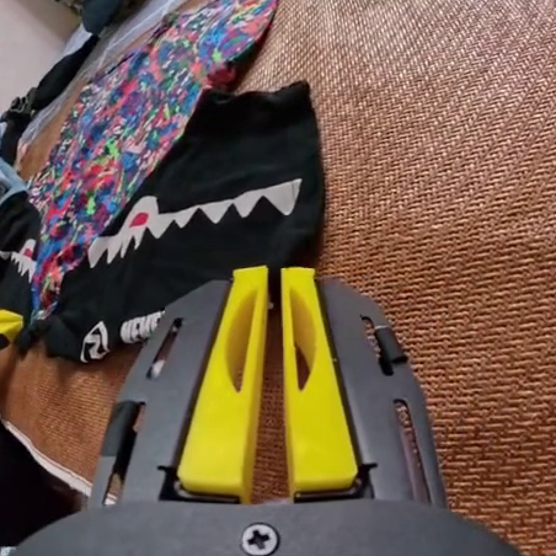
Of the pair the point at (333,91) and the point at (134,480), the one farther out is the point at (333,91).
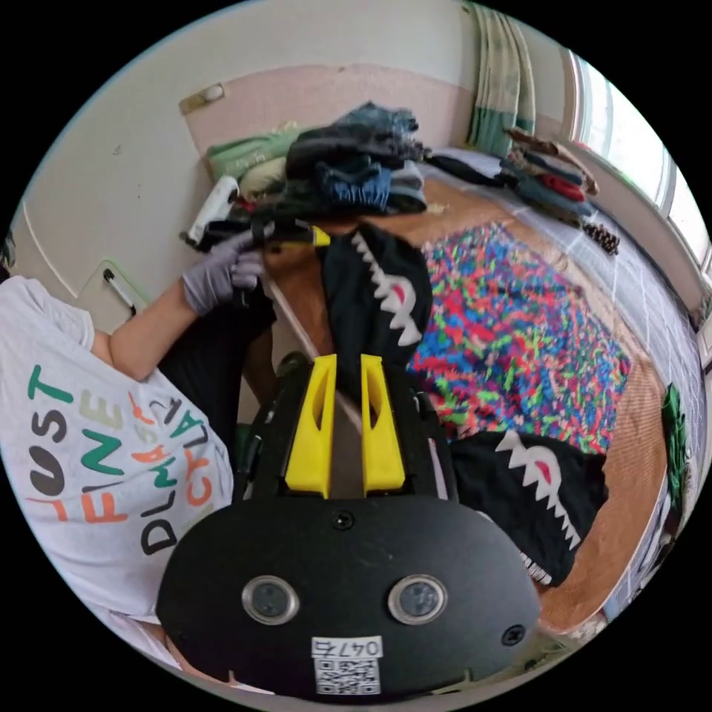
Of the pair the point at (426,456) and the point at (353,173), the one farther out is the point at (353,173).
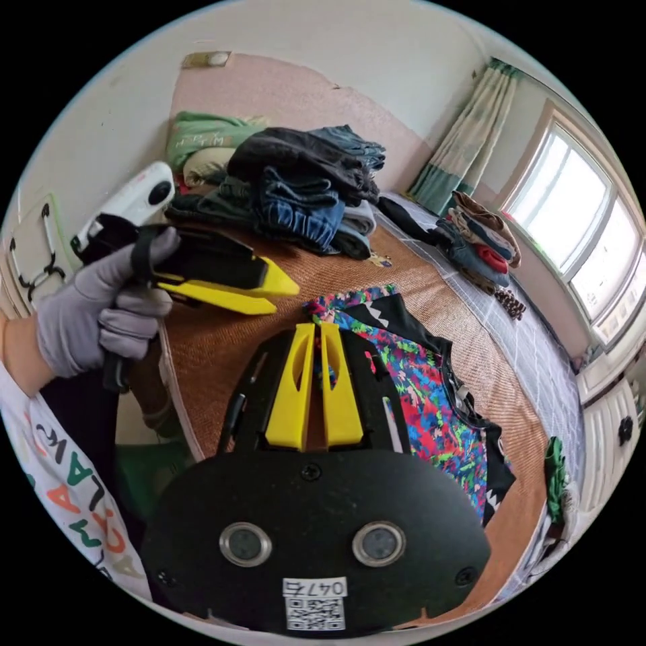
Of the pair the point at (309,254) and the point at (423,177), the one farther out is the point at (423,177).
